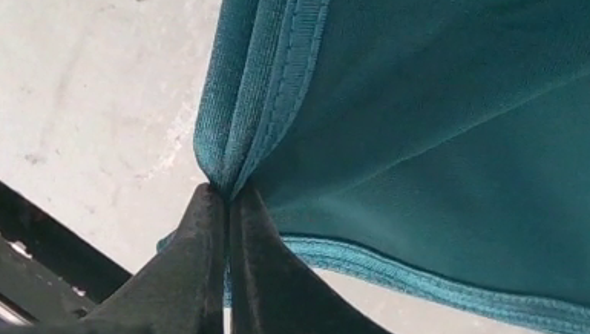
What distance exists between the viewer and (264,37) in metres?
0.17

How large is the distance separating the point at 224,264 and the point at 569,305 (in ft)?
0.46

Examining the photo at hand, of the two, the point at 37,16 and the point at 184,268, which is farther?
the point at 37,16

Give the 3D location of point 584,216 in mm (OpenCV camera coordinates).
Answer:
(78, 13, 188)

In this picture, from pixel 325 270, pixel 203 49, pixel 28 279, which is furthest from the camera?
pixel 28 279

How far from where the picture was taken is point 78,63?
0.21 meters

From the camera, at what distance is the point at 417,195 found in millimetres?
196

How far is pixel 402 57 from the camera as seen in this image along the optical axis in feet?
0.56

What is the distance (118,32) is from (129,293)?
0.13 metres

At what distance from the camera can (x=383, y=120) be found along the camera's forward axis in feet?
0.59

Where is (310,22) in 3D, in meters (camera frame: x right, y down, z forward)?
(0.004, -0.037, 0.168)

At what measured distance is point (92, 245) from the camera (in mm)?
261

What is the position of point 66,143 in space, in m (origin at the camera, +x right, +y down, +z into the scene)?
(-0.083, -0.009, 0.233)

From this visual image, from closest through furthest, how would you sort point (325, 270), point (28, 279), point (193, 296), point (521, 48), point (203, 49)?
point (193, 296) → point (521, 48) → point (203, 49) → point (325, 270) → point (28, 279)

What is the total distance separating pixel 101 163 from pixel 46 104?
0.093ft

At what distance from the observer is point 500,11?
0.525 ft

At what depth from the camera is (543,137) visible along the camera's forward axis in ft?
0.58

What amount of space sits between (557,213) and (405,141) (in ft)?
0.15

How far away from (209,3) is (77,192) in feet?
0.33

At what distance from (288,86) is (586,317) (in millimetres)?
113

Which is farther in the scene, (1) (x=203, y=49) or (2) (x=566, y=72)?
(1) (x=203, y=49)

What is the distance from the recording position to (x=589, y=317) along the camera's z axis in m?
0.20

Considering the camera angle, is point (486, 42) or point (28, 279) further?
point (28, 279)
